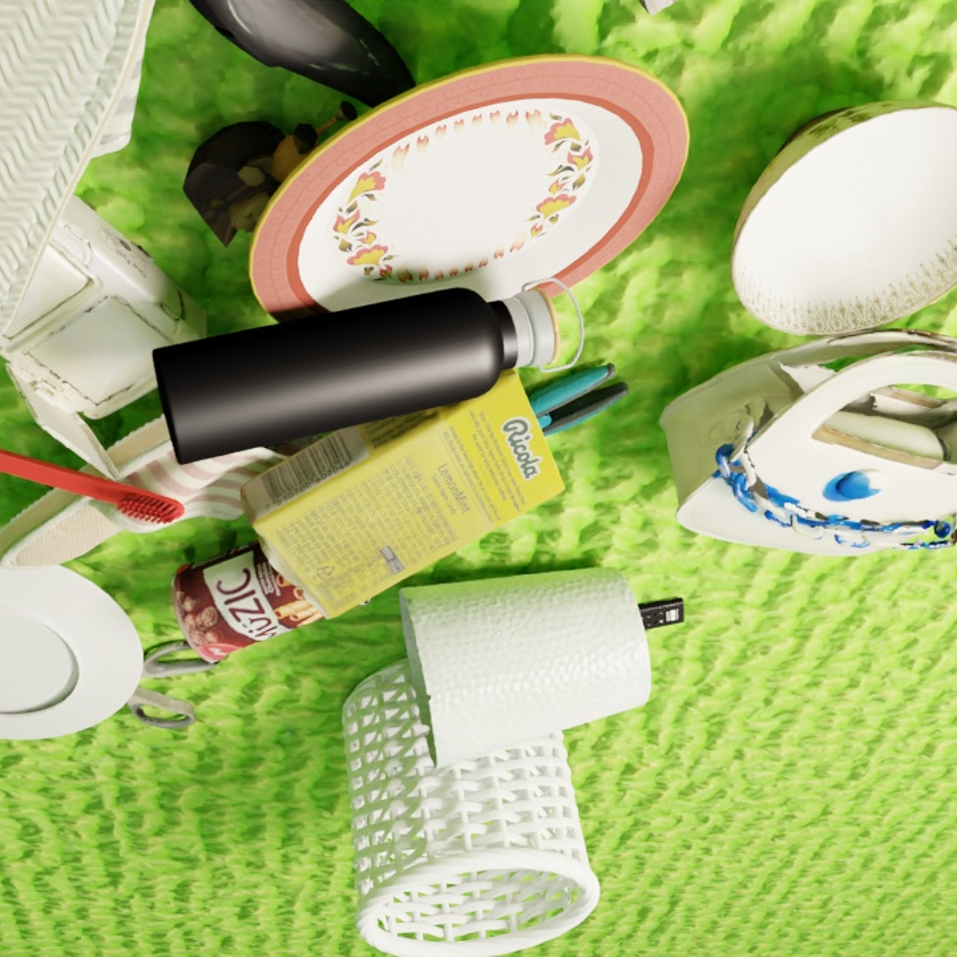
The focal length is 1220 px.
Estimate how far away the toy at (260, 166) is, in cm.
59.1
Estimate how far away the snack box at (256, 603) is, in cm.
84.1
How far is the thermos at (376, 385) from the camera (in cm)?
64.6
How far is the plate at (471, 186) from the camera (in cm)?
61.8
